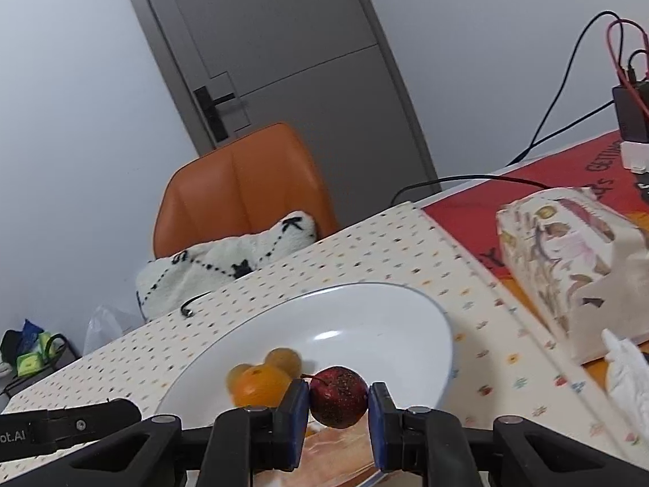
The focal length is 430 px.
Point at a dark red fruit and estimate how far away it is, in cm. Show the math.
Location: (336, 389)
Opposite edges: (338, 366), (338, 428)
Span in pixels = 428 − 366 = 62 px
Actual span ≈ 2.1 cm
Distance from the camera = focal length × actual span / span in pixels = 430 × 2.1 / 62 = 14.6 cm
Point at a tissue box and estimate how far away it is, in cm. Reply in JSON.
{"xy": [592, 273], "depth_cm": 19.6}
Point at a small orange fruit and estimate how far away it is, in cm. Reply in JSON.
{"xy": [261, 384], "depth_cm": 26.0}
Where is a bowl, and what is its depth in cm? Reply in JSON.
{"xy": [387, 332], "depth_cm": 28.8}
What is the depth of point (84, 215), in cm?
159.8
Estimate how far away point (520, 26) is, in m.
0.782
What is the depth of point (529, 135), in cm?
99.3
